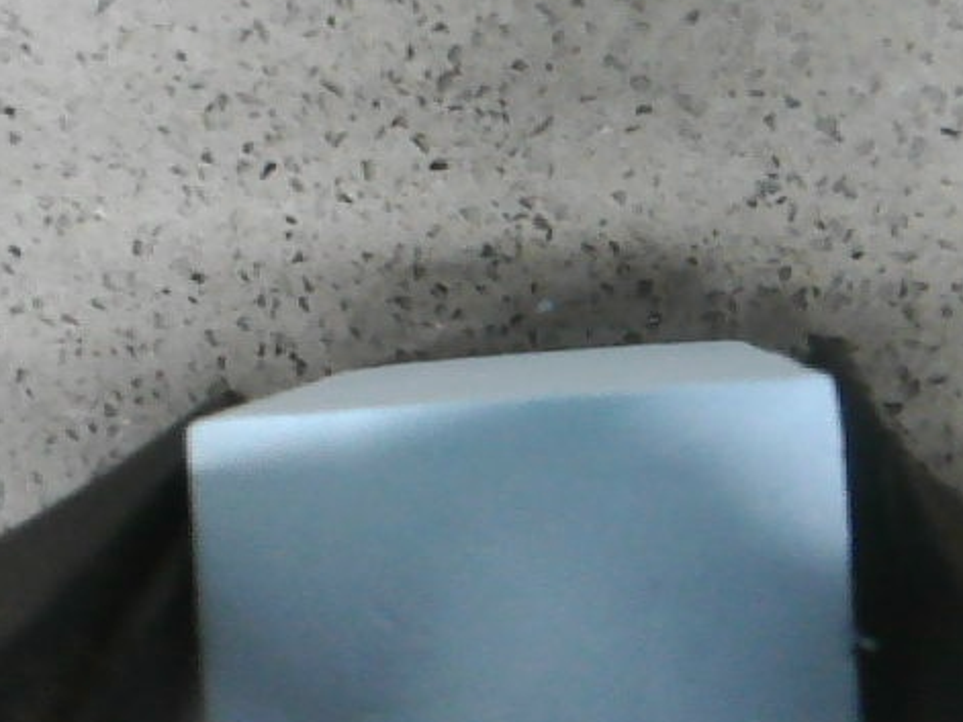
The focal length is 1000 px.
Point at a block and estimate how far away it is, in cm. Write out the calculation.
Pixel: (530, 581)
Endpoints: (196, 591), (852, 560)
Size in the image = sqrt((852 - 196)^2 + (591 - 560)^2) = 657 px
Physical size ≈ 5.8 cm
Depth = focal length * physical size / size in the image = 1000 * 5.8 / 657 = 8.8 cm
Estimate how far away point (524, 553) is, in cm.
8.8
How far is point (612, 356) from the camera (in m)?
0.13
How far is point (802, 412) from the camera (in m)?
0.09
